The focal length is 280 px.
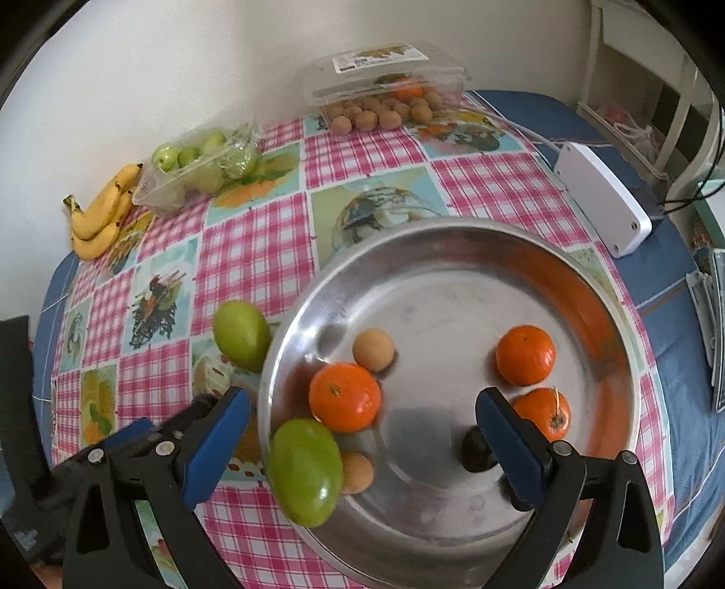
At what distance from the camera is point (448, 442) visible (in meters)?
0.148

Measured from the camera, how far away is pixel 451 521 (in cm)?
12.5

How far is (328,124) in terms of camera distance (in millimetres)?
273

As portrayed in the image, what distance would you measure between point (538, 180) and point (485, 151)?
6.3cm

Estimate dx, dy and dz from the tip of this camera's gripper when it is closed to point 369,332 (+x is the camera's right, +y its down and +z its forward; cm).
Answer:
(0.4, -2.4, 3.6)

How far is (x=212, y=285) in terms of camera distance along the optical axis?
22.8 cm

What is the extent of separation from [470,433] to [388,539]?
8.2 centimetres

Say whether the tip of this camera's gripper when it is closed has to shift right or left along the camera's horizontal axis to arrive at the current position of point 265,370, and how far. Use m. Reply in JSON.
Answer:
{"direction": "left", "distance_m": 0.056}

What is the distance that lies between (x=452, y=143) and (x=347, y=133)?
12.7 cm

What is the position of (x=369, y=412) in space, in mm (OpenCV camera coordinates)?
(5, 53, 141)

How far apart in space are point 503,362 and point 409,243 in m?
0.095

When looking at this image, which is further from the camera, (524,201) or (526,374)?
(524,201)

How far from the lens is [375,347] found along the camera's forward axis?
15.9 centimetres

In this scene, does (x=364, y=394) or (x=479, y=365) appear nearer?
(x=364, y=394)

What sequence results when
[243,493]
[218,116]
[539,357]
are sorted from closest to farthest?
[539,357]
[243,493]
[218,116]

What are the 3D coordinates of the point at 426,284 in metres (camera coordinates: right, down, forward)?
(0.045, -0.019, 0.188)

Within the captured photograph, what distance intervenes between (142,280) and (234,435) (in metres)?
0.286

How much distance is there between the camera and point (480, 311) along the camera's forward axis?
0.576ft

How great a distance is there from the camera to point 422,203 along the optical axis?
221 millimetres

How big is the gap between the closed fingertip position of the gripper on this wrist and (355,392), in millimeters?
12

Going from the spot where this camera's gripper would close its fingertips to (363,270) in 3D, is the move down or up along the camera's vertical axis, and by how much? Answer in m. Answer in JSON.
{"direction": "up", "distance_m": 0.063}

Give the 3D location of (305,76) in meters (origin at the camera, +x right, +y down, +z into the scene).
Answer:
(-0.067, -0.284, 0.242)

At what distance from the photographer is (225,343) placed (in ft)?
0.546

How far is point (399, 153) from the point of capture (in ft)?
0.820

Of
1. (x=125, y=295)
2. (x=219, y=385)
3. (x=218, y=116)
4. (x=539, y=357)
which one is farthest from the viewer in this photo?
(x=218, y=116)

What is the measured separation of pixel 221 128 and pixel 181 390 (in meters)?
0.356

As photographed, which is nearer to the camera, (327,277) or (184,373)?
(327,277)
